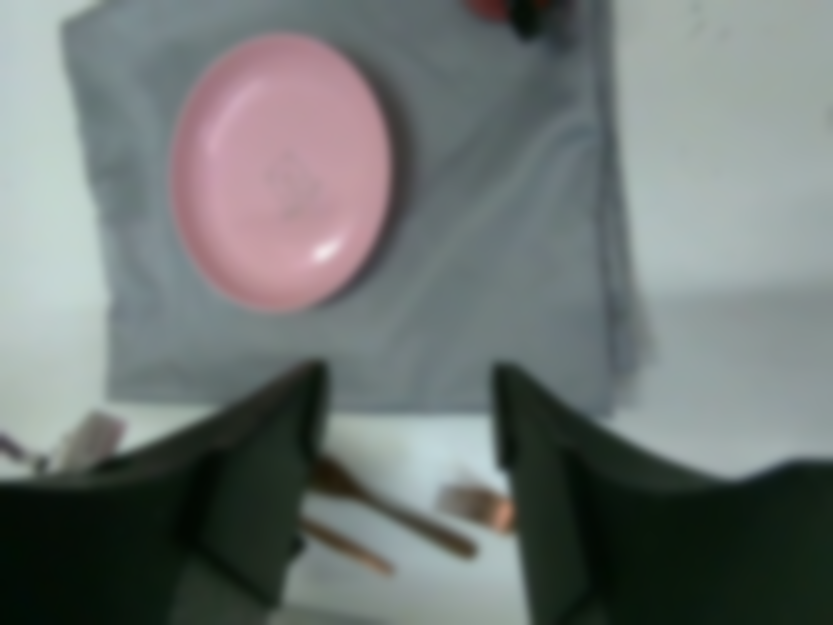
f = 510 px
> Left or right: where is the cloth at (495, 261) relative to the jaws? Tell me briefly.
Right, I think.
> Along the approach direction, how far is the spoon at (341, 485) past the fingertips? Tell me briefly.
The spoon at (341, 485) is 0.070 m ahead.
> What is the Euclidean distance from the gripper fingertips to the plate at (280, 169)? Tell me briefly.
It's 0.295 m.
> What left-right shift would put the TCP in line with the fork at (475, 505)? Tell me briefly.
About 0.039 m to the right, I think.
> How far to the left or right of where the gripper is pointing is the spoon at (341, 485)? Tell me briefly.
0.062 m to the left, roughly.
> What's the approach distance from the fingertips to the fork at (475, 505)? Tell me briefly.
Still 0.046 m.
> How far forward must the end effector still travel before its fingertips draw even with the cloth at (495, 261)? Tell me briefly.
Approx. 0.155 m.
